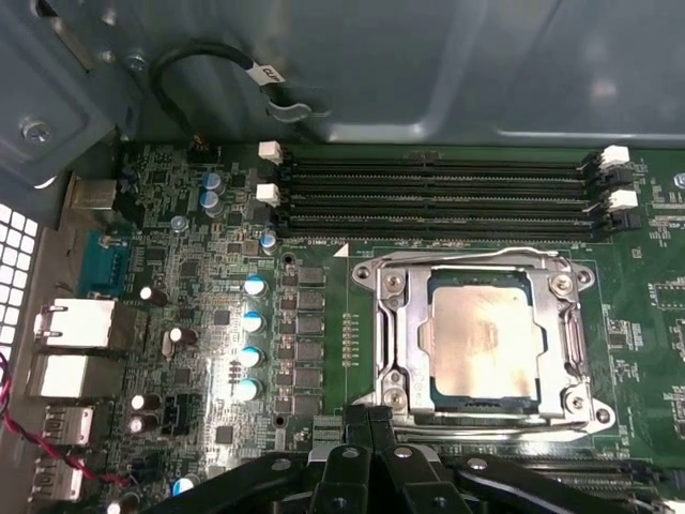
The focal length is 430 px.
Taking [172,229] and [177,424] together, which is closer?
[177,424]

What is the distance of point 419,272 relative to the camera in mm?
175

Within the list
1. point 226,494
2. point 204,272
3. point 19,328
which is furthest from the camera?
point 204,272

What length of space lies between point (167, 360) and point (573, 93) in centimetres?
19.4

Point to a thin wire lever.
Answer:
(460, 258)

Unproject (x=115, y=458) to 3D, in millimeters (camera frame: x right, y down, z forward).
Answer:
(-87, 76, 162)

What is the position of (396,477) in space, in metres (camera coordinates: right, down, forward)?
(0.014, 0.052, 0.101)

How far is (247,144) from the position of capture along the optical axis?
202 mm

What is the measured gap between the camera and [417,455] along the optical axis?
0.112 meters

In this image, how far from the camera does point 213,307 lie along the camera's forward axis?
179mm

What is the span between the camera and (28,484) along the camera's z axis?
0.144 meters

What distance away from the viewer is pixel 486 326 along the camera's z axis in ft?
0.549

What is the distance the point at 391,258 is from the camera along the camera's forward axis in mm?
181

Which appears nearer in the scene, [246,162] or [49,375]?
[49,375]

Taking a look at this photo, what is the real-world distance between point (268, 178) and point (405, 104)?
6.6 cm

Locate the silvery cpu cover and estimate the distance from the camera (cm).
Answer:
(401, 343), 16.8 cm

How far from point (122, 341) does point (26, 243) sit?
4.7cm

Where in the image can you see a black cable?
(208, 48)

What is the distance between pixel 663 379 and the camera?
6.64 inches

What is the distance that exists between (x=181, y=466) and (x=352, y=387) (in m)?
0.072
